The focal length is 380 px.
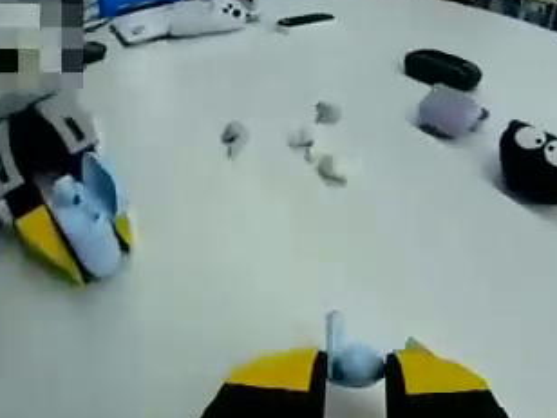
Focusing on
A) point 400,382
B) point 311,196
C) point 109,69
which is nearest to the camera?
point 400,382

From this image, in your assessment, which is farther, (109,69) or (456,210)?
(109,69)

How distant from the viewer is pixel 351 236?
0.651ft

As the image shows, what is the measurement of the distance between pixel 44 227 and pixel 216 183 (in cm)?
11.4

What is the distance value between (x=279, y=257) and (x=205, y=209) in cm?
6.1

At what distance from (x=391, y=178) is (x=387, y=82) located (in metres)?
0.18

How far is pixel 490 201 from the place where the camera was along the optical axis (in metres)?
0.21

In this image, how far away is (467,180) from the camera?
230 mm

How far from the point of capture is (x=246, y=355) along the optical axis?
148 mm

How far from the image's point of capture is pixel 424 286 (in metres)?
0.17

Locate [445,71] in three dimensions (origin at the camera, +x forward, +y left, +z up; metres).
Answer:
(0.353, -0.172, 0.144)

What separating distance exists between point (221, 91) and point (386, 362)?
0.32m

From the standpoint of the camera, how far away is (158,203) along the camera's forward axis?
0.757 ft

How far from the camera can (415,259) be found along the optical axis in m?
0.18

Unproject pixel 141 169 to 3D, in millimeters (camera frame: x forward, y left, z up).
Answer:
(263, 100, 26)

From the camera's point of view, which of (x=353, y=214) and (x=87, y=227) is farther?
(x=353, y=214)

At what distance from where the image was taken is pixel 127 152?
0.28m

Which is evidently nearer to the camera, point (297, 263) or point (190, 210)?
point (297, 263)

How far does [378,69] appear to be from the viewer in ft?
1.34

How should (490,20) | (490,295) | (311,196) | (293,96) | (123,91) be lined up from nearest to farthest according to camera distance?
(490,295) < (311,196) < (293,96) < (123,91) < (490,20)

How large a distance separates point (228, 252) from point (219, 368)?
66mm

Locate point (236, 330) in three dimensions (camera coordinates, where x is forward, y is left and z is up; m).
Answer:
(0.159, 0.020, -0.052)

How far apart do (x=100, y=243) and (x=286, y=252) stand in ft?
0.30
